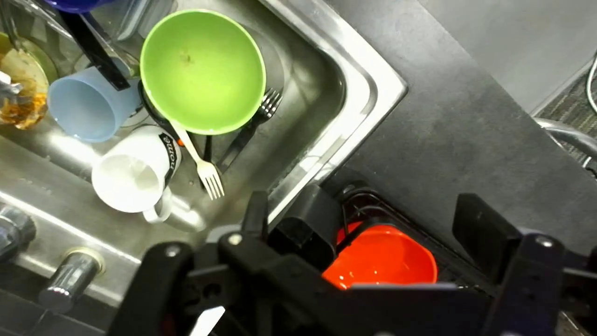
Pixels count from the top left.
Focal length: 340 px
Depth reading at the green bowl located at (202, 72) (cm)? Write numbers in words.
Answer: Forty-four centimetres.
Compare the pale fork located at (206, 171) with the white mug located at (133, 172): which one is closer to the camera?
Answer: The white mug.
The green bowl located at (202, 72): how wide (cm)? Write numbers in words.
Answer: Fourteen centimetres.
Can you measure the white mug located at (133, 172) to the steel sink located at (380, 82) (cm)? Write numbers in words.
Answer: Thirty-three centimetres.
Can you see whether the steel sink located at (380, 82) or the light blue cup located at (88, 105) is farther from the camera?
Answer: The light blue cup.
